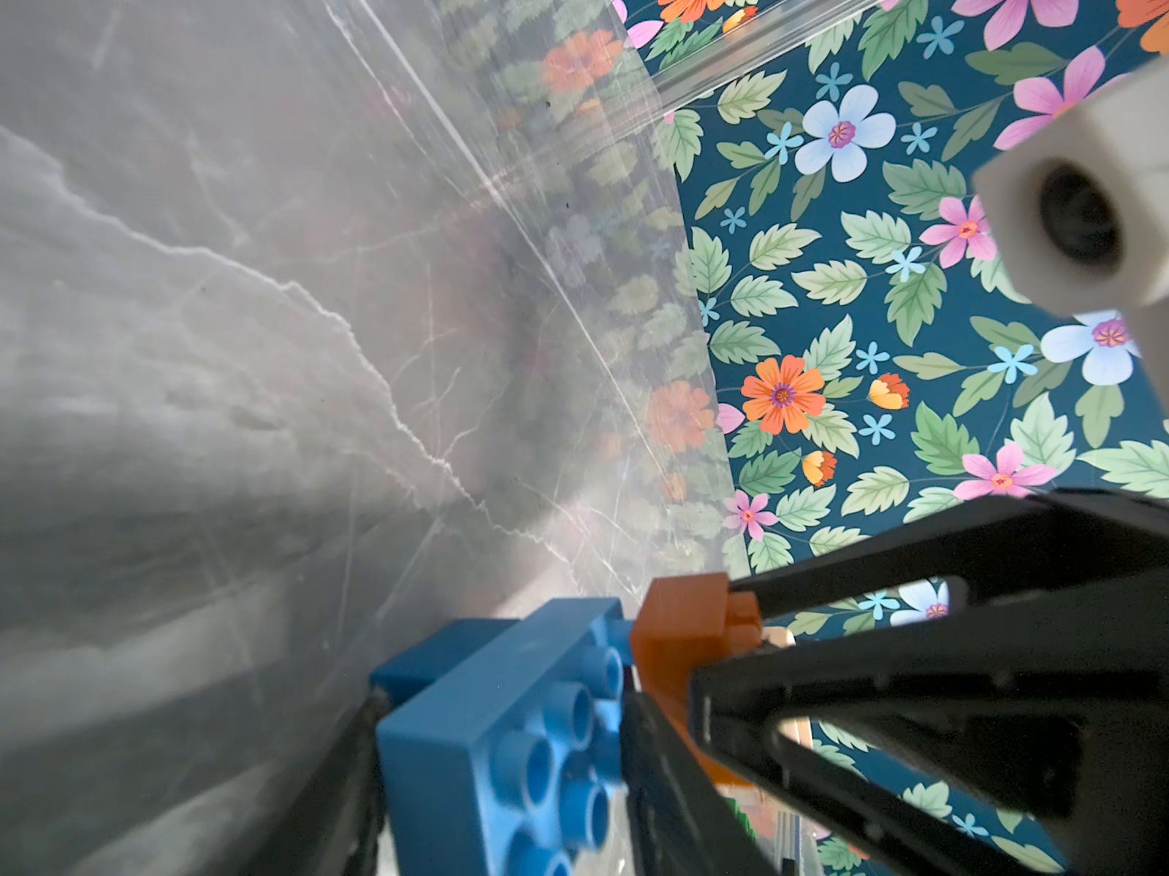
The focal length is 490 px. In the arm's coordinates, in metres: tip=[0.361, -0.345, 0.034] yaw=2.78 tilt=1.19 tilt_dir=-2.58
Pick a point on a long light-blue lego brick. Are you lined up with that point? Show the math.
Long light-blue lego brick: at (503, 728)
Going straight down, the gripper lands at: (514, 718)
Offset right in the image ≈ -0.025 m
Offset up in the image ≈ 0.002 m
Image right, in the arm's axes = (cos(yaw), sin(yaw)) = (cos(2.78), sin(2.78)) = (-0.935, 0.354)
Image up, in the arm's axes = (-sin(yaw), cos(yaw)) = (-0.354, -0.935)
Move = offset right * image right + offset up * image up = -0.025 * (-0.935, 0.354) + 0.002 * (-0.354, -0.935) = (0.023, -0.011) m
New position = tip + move = (0.361, -0.345) + (0.023, -0.011) = (0.384, -0.356) m
Length of the move = sqrt(0.023^2 + (-0.011)^2) = 0.025 m
Lined up (within 0.02 m)? 0.025 >= 0.02, so no
